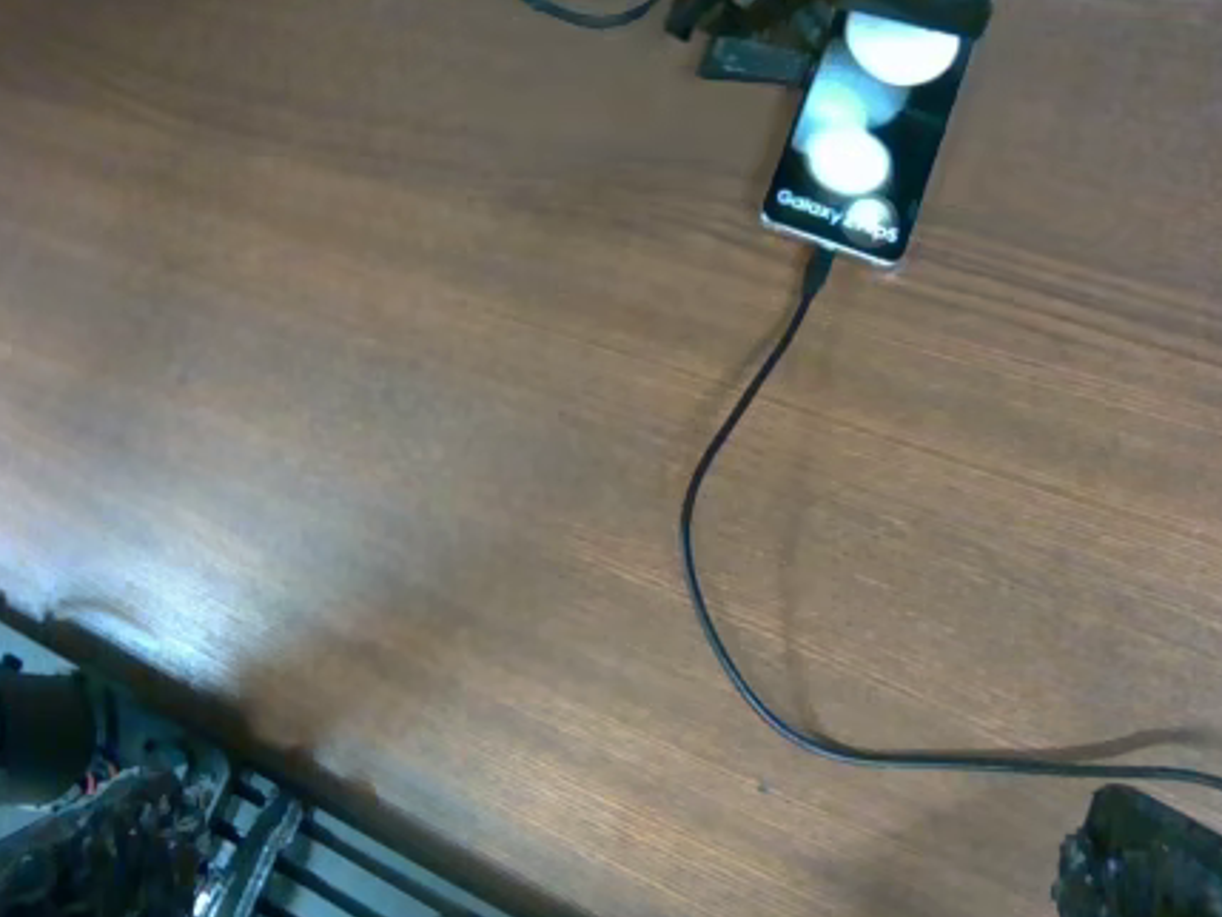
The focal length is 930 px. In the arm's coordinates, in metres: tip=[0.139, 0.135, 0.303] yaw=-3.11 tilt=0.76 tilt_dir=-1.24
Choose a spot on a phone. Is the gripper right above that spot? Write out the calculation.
Phone: at (867, 132)
Where the gripper would land: (852, 774)
Offset right in the image ≈ 0.027 m
Offset up in the image ≈ 0.306 m
Image right, in the arm's axes = (cos(yaw), sin(yaw)) = (cos(-3.11), sin(-3.11)) = (-1.000, -0.032)
Image up, in the arm's axes = (-sin(yaw), cos(yaw)) = (0.032, -1.000)
Move = offset right · image right + offset up · image up = 0.027 · (-1.000, -0.032) + 0.306 · (0.032, -1.000) = (-0.017, -0.307) m
Goal = tip + move = (0.139, 0.135) + (-0.017, -0.307) = (0.122, -0.172) m
Distance to move = √((-0.017)² + (-0.307)²) = 0.307 m
Lined up (within 0.02 m)? 0.307 ≥ 0.02, so no
